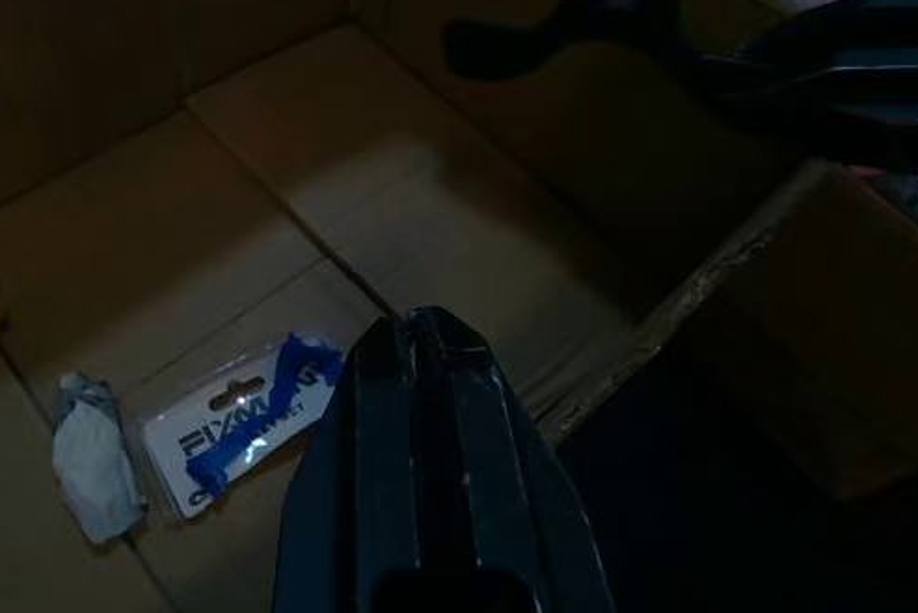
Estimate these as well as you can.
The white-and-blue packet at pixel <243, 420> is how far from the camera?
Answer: 34.8 centimetres
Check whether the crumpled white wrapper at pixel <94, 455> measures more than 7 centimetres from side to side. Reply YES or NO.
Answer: NO
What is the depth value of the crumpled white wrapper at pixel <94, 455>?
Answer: 32.6 centimetres
